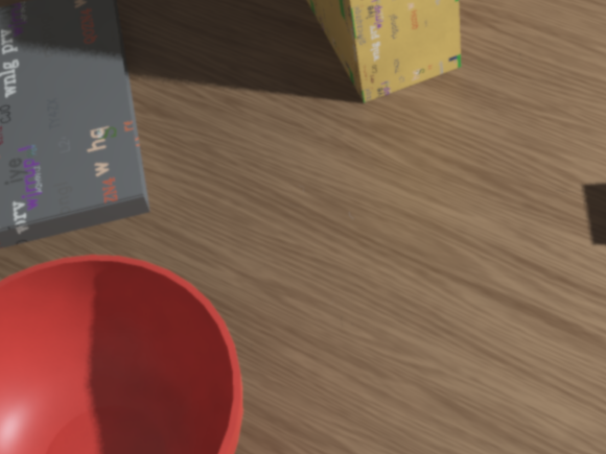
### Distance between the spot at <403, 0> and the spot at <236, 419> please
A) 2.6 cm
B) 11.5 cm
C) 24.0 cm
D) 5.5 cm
C

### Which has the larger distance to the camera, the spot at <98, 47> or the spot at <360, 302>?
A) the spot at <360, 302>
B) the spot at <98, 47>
B

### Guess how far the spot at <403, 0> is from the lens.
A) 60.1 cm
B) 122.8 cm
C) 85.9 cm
A

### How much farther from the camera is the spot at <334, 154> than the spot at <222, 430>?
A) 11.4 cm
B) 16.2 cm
A

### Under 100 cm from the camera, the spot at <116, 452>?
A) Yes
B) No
A

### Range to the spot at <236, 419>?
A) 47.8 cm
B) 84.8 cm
A

